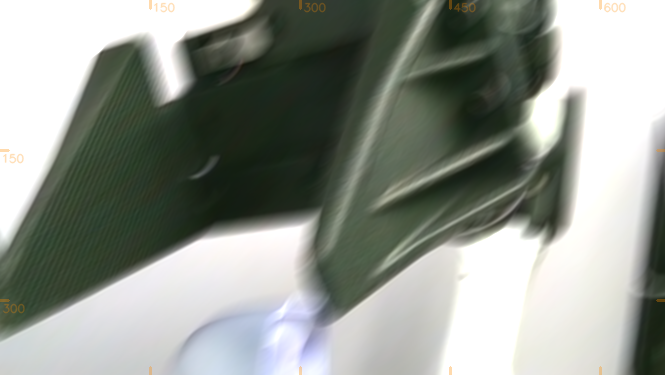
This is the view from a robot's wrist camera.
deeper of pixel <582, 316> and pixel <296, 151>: pixel <582, 316>
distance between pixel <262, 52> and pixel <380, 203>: 104 millimeters
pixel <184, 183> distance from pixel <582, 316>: 693 millimeters
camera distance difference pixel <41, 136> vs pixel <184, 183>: 605 millimeters
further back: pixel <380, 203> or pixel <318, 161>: pixel <318, 161>
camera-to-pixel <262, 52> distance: 217 millimeters
